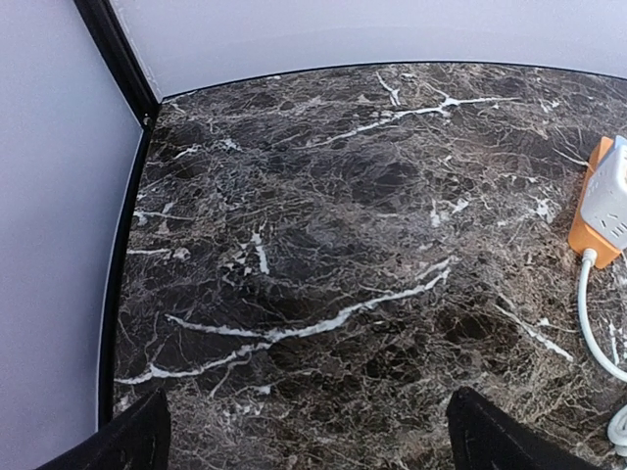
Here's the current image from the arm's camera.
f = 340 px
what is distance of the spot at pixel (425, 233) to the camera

about 26.5 centimetres

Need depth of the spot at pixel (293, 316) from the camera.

about 24.2 centimetres

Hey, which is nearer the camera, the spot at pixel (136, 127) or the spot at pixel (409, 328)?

the spot at pixel (409, 328)

